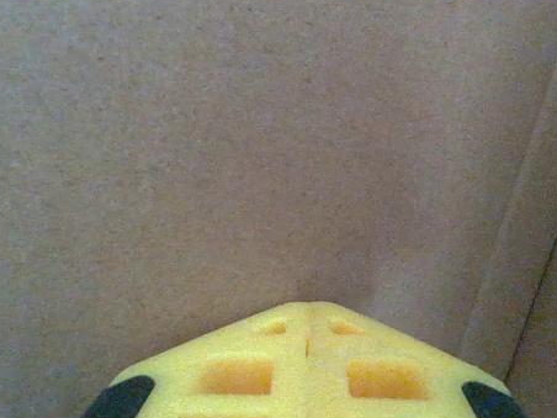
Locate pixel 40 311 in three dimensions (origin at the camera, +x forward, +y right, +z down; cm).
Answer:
(6.6, -3.1, 1.3)

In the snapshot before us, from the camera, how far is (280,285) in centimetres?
9.1

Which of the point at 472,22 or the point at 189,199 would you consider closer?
the point at 189,199

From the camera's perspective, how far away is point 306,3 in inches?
2.86

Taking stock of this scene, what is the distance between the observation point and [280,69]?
0.07 m

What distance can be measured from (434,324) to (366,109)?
0.07 metres

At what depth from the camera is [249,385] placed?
74 millimetres

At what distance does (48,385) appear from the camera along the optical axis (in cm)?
7.1

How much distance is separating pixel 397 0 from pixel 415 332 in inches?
3.16

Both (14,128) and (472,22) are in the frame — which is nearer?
(14,128)

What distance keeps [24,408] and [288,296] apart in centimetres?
4.5

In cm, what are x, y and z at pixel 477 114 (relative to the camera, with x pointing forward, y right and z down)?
(11.0, 4.7, -2.2)

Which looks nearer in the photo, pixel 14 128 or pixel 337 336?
pixel 14 128

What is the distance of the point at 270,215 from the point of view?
0.08 metres

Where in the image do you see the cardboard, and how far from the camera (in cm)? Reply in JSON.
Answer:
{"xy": [219, 95], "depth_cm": 7.0}

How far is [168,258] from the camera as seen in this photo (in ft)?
0.24

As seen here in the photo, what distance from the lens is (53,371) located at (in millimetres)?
70

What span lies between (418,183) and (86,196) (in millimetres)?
70
